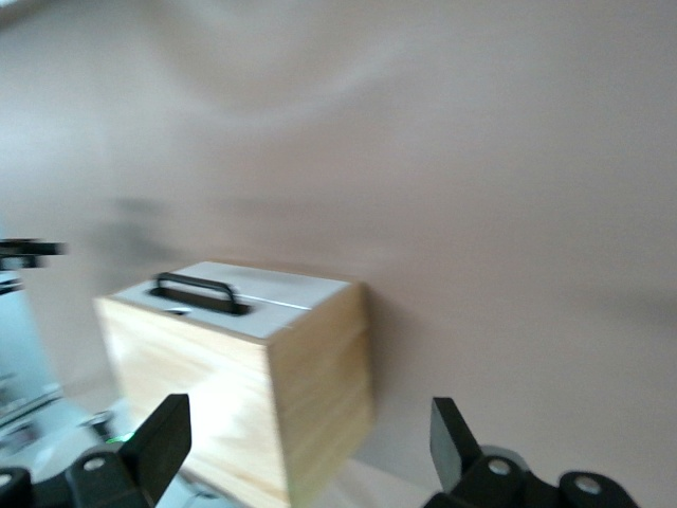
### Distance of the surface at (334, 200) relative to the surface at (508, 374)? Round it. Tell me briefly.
Around 32 cm, point to point.

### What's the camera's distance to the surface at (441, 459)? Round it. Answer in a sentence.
Its depth is about 13 cm.

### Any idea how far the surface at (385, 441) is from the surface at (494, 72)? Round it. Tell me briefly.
Somewhere around 56 cm.

